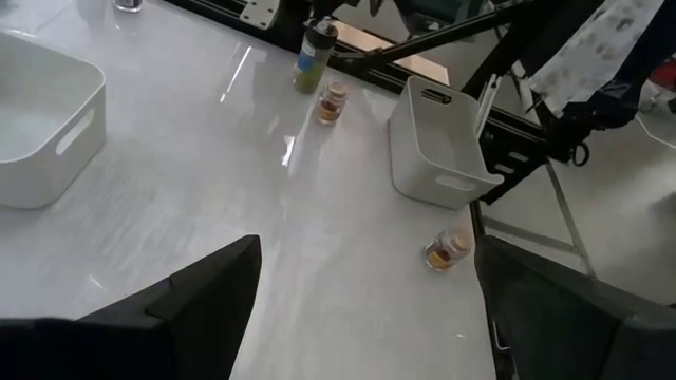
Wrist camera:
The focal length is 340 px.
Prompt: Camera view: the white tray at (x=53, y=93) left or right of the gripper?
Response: left

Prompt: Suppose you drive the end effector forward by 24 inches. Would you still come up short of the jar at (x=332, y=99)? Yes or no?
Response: No.

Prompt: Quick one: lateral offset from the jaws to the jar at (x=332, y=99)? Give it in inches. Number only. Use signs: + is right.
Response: -0.9

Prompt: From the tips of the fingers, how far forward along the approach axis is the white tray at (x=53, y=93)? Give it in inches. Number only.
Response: 10.5

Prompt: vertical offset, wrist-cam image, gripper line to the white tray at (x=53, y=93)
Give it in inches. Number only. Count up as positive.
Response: +1.3

